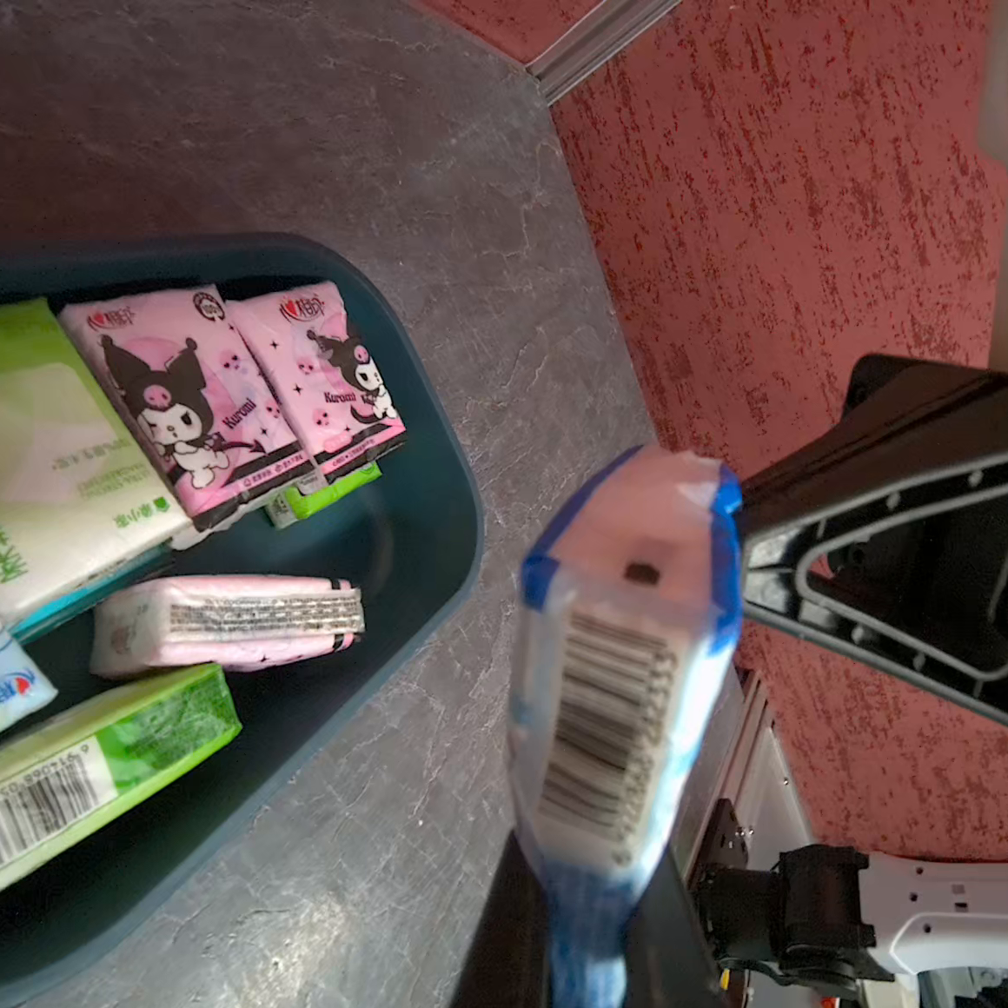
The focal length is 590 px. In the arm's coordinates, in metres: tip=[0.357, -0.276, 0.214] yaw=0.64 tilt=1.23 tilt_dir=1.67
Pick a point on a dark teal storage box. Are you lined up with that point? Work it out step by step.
Dark teal storage box: pixel (47, 931)
Where the gripper would land, going straight down: (174, 845)
Error right in the picture ≈ -0.021 m
Error up in the picture ≈ -0.018 m
Picture right, in the arm's axes = (cos(yaw), sin(yaw)) = (cos(0.64), sin(0.64)) = (0.802, 0.597)
Picture up, in the arm's axes = (-sin(yaw), cos(yaw)) = (-0.597, 0.802)
Move = error right · picture right + error up · picture up = -0.021 · (0.802, 0.597) + (-0.018) · (-0.597, 0.802) = (-0.006, -0.027) m
New position = tip + move = (0.357, -0.276) + (-0.006, -0.027) = (0.351, -0.303) m
Distance to move = √((-0.006)² + (-0.027)²) = 0.028 m
Lined up (within 0.02 m)? 0.028 ≥ 0.02, so no
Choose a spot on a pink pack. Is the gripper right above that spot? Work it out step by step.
Pink pack: pixel (163, 349)
Where the gripper would land, going straight down: (174, 845)
Error right in the picture ≈ -0.045 m
Error up in the picture ≈ 0.137 m
Picture right, in the arm's axes = (cos(yaw), sin(yaw)) = (cos(0.64), sin(0.64)) = (0.802, 0.597)
Picture up, in the arm's axes = (-sin(yaw), cos(yaw)) = (-0.597, 0.802)
Move = error right · picture right + error up · picture up = -0.045 · (0.802, 0.597) + 0.137 · (-0.597, 0.802) = (-0.118, 0.083) m
New position = tip + move = (0.357, -0.276) + (-0.118, 0.083) = (0.239, -0.193) m
Distance to move = √((-0.118)² + 0.083²) = 0.144 m
Lined up (within 0.02 m)? 0.144 ≥ 0.02, so no
